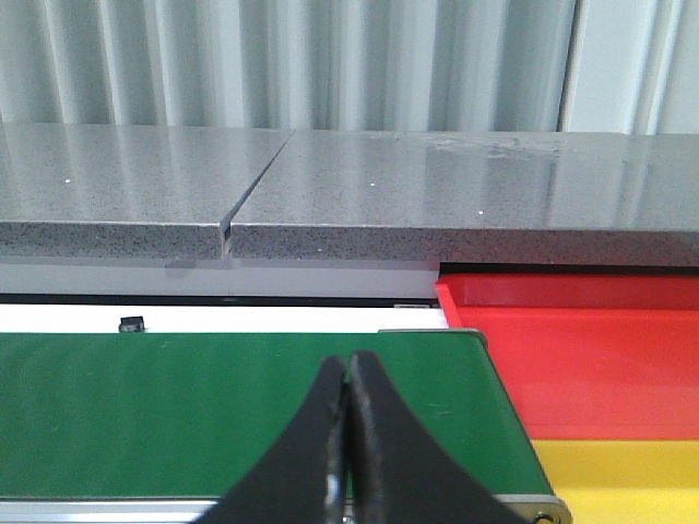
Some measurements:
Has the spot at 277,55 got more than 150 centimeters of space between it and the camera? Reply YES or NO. NO.
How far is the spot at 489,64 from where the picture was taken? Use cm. It's roughly 104.9 centimeters from the lens.
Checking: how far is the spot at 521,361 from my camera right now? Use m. The depth is 0.480 meters.
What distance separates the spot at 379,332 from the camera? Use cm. It's 39.2 centimeters away.
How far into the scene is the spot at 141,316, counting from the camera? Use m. The camera is 0.529 meters from the spot at 141,316.
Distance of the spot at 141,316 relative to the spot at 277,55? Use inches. They're about 28.8 inches apart.
